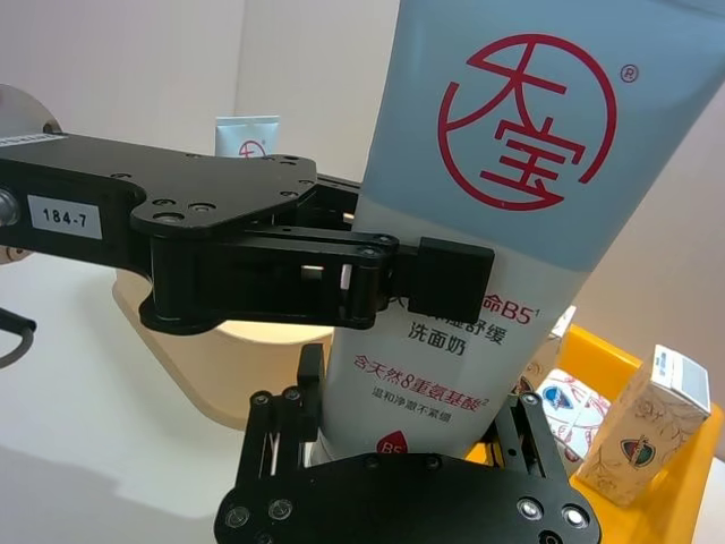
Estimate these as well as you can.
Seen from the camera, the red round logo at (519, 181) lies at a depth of 3 inches.
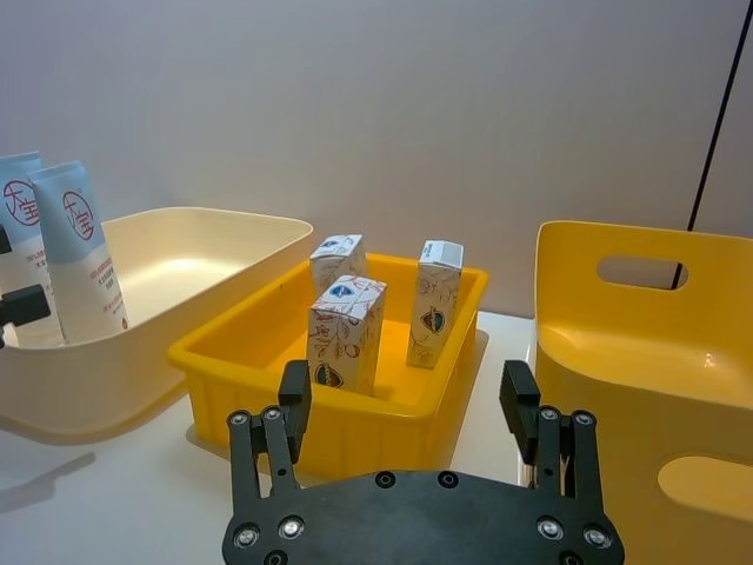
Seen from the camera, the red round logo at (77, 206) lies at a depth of 14 inches.
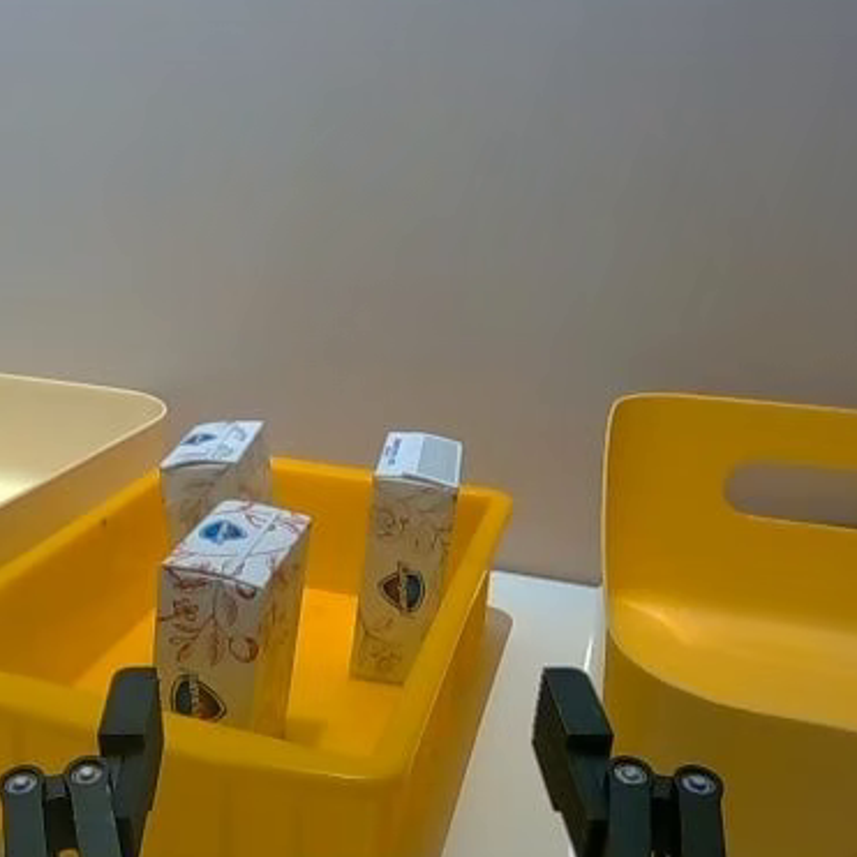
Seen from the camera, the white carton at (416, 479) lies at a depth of 15 inches.
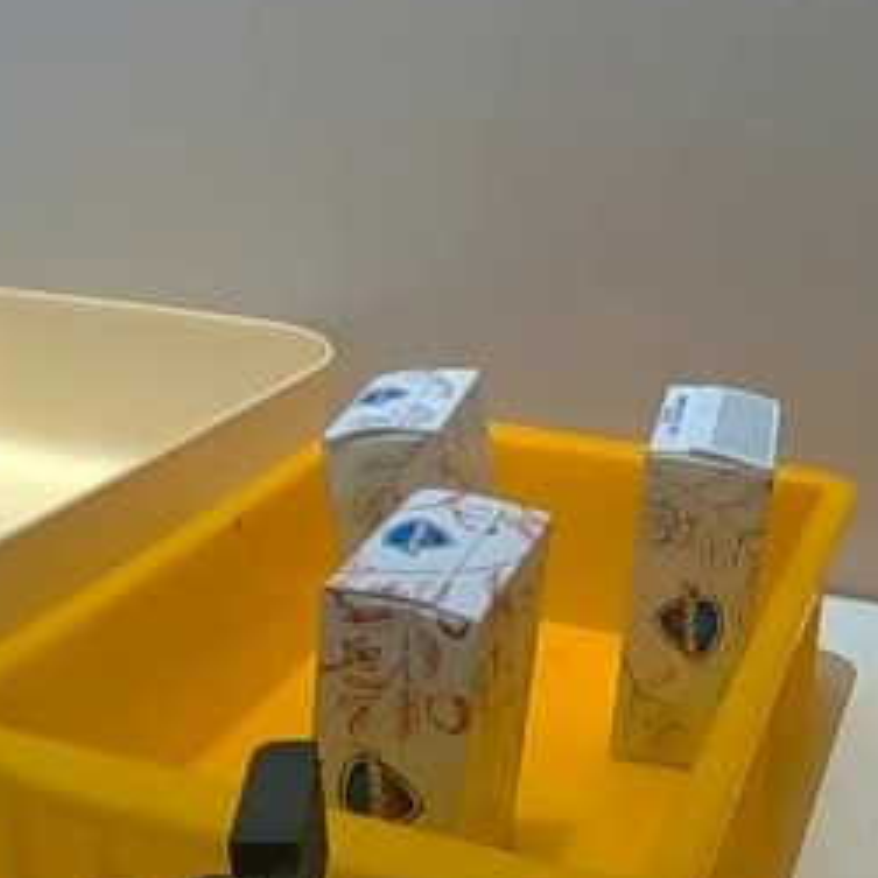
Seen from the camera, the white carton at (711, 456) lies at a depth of 15 inches.
